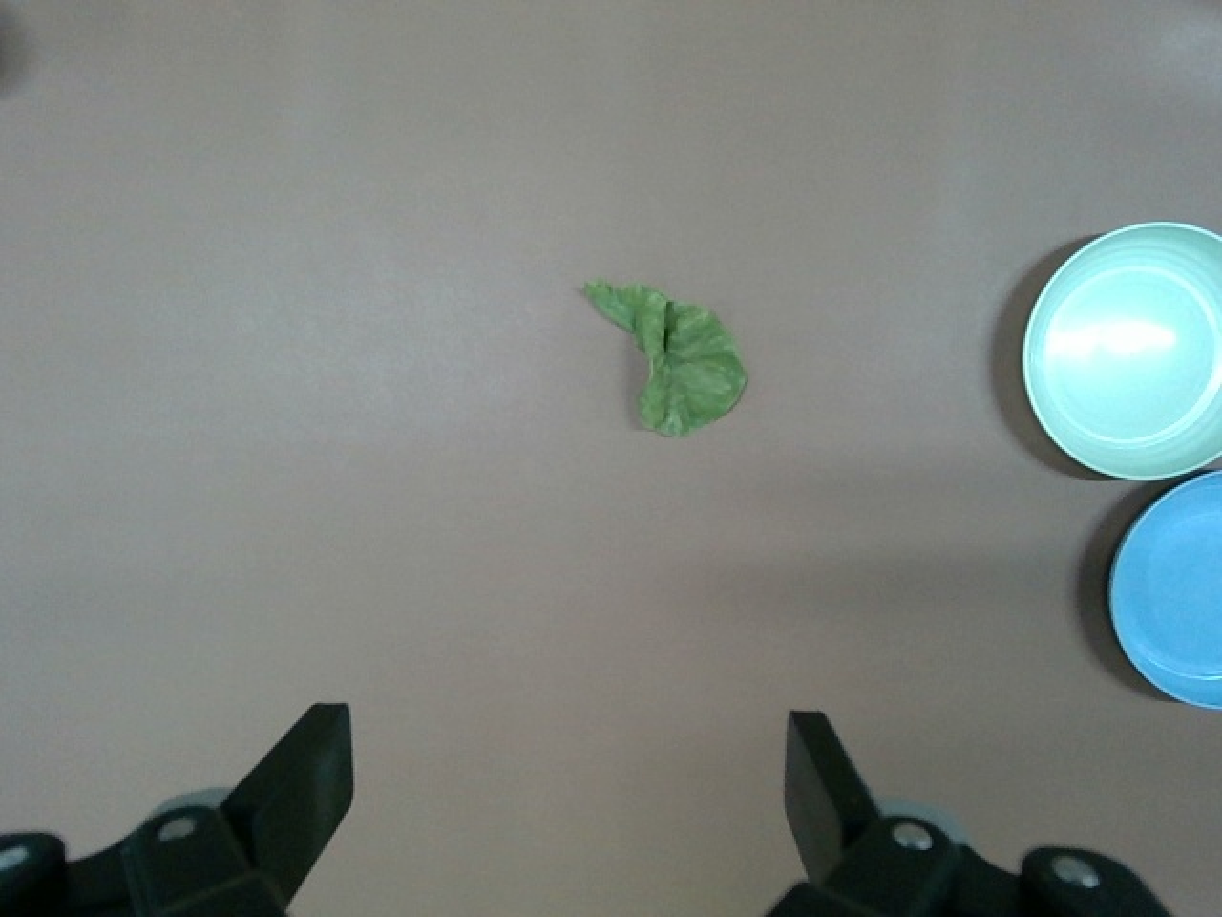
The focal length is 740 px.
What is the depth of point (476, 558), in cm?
61.4
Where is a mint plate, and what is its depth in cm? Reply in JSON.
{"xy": [1127, 350], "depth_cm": 57.8}
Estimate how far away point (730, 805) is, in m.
0.63
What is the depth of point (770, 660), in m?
0.62
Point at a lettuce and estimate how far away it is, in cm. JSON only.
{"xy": [673, 358], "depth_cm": 59.1}
